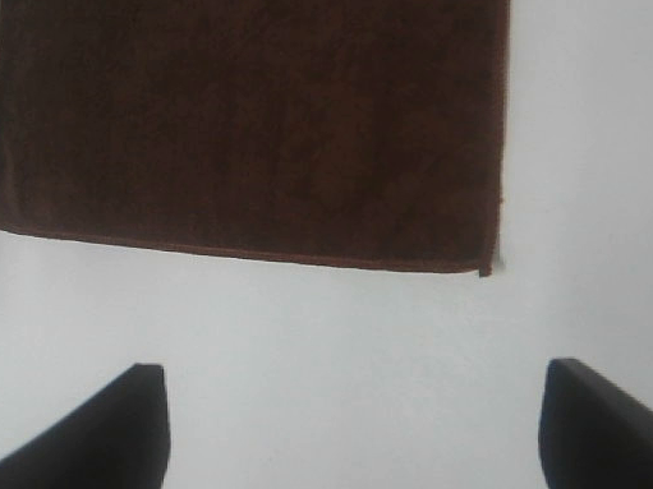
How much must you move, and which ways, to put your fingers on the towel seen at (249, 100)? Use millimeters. 48 millimetres left, 23 millimetres up and 234 millimetres forward in the gripper frame.
